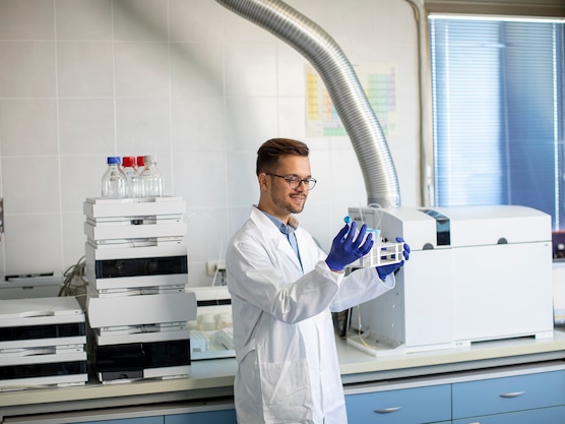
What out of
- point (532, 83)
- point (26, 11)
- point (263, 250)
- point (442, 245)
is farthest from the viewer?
point (532, 83)

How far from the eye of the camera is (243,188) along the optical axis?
3658mm

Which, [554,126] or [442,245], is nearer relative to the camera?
[442,245]

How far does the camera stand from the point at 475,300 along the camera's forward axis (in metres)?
2.80

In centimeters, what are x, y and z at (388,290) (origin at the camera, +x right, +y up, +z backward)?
(38, -28, -258)

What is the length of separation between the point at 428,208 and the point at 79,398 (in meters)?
1.52

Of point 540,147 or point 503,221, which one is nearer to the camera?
point 503,221

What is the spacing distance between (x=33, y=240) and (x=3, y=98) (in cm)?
69

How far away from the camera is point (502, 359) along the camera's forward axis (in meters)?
2.80

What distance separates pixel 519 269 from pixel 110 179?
1628mm

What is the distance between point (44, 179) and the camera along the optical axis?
3434mm

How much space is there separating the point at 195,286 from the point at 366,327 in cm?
105

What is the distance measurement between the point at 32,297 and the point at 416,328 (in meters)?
1.68

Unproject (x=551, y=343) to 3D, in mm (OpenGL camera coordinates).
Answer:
(1059, -517, -2813)

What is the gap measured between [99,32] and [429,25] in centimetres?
178

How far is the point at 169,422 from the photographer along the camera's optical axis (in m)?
2.43

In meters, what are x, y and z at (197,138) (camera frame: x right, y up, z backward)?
(-0.43, 0.37, -3.59)

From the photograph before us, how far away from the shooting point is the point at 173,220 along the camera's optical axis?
2.44 meters

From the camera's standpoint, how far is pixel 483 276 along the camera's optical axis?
2.81 meters

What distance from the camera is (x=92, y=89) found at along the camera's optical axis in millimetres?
3475

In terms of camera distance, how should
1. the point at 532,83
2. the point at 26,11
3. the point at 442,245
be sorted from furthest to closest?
1. the point at 532,83
2. the point at 26,11
3. the point at 442,245

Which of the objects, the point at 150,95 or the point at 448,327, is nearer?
the point at 448,327

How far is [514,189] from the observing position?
413 centimetres
